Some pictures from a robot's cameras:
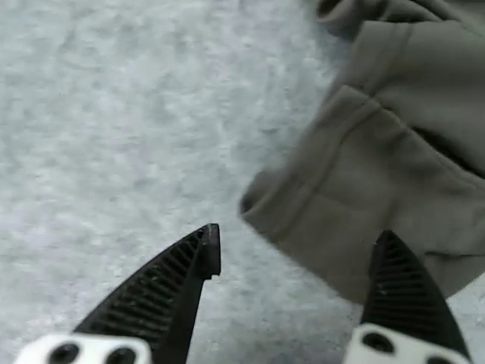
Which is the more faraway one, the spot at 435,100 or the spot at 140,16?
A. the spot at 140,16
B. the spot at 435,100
A
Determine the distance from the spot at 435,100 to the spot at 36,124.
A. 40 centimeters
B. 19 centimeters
B
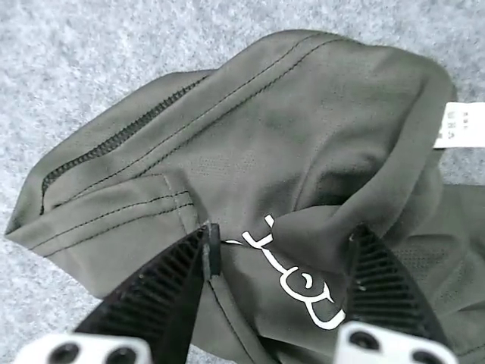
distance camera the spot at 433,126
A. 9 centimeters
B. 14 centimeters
B
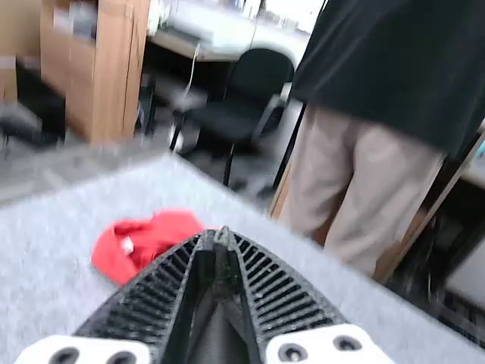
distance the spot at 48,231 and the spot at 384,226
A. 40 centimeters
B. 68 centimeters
B
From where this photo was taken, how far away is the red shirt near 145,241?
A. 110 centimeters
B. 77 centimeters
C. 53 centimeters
C
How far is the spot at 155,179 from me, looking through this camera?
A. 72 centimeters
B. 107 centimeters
A
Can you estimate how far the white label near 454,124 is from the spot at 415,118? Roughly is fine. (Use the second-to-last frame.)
3 centimeters
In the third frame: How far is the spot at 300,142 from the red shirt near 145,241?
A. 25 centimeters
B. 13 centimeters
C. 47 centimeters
C
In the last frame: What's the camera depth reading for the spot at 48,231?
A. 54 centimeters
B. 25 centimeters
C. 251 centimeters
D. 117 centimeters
A
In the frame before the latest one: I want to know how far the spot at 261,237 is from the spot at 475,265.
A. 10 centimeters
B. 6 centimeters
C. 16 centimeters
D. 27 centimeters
A
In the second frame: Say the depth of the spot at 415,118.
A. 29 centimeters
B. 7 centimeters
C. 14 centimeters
C
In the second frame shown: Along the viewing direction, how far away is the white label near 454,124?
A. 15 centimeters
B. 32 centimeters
A
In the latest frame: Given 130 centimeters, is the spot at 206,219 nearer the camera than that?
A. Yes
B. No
A
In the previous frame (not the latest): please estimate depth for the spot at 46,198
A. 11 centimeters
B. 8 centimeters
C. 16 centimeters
C
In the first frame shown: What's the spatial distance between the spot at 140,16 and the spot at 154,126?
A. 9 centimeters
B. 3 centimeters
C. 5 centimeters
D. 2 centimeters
C
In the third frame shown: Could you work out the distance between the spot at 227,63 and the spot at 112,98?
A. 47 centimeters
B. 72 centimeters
B
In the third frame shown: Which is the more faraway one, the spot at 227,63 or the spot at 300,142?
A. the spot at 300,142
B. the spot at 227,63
B
